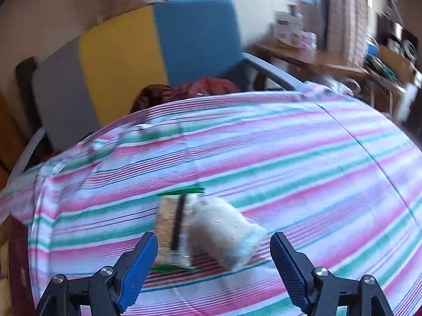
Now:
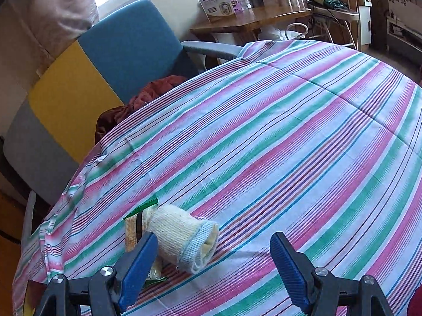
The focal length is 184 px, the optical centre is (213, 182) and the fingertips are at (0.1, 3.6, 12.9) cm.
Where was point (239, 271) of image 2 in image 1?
[270, 279]
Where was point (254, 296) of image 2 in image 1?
[277, 305]
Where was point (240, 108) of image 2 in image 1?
[295, 138]
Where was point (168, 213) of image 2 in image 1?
[224, 206]
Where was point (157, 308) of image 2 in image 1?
[171, 297]
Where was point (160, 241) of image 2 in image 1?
[213, 230]
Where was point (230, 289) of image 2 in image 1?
[257, 294]
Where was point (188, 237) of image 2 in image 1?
[242, 234]
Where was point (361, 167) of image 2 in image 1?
[378, 224]
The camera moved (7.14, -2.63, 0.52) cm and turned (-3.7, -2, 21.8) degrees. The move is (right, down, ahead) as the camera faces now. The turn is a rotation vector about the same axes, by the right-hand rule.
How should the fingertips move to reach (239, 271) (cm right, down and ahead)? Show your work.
Same point in image 1: (270, 279)
Lens distortion: too large to triangulate
Estimated depth ≈ 16.7 cm
Right of the camera ≈ 2.5 cm
Down from the camera ≈ 8.8 cm
Offset = (right, down, depth) - fingertips = (2.5, 8.8, 16.7) - (0.1, 3.6, 12.9) = (2.4, 5.2, 3.8) cm
Between the fingers? no
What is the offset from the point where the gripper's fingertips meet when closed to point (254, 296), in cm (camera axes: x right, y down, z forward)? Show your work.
Same point in image 1: (277, 305)
Lens distortion: too large to triangulate
Estimated depth ≈ 14.8 cm
Right of the camera ≈ 3.8 cm
Down from the camera ≈ 10.8 cm
Offset = (right, down, depth) - fingertips = (3.8, 10.8, 14.8) - (0.1, 3.6, 12.9) = (3.7, 7.2, 1.9) cm
Between the fingers? no
